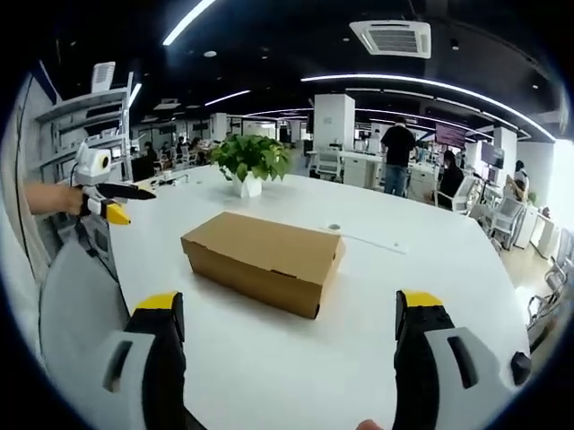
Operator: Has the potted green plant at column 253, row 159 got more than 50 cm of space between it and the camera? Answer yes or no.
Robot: Yes.
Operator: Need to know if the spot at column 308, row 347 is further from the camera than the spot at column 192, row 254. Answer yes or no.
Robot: No.
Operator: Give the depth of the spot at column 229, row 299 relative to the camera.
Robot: Around 31.6 cm.
